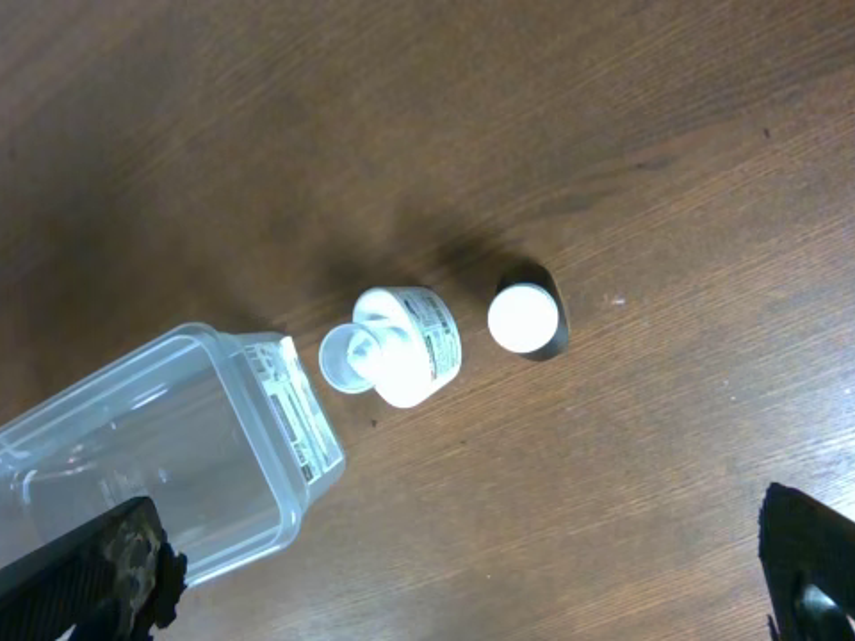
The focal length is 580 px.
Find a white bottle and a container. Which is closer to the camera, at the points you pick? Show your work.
White bottle: pixel (394, 353), depth ~ 27.3 cm
Container: pixel (191, 426), depth ~ 42.8 cm
Depths: 27.3 < 42.8
Answer: white bottle
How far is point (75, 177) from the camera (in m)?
0.444
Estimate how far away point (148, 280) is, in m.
0.433
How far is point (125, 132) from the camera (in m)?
0.429
